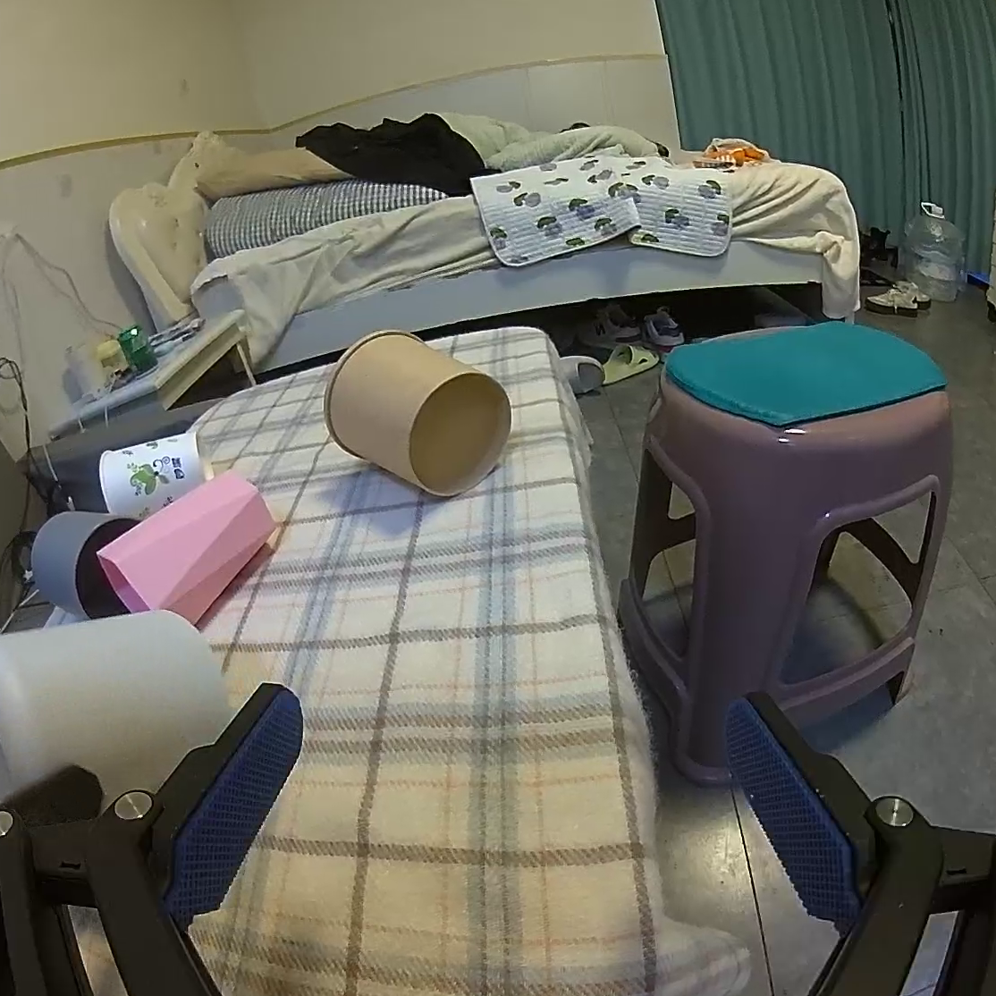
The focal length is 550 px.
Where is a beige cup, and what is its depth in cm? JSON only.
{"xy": [409, 410], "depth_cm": 27.7}
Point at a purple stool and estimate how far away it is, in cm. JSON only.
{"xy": [772, 495], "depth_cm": 42.7}
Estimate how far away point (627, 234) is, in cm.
126.1
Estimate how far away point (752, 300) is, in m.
1.698
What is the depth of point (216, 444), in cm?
46.6
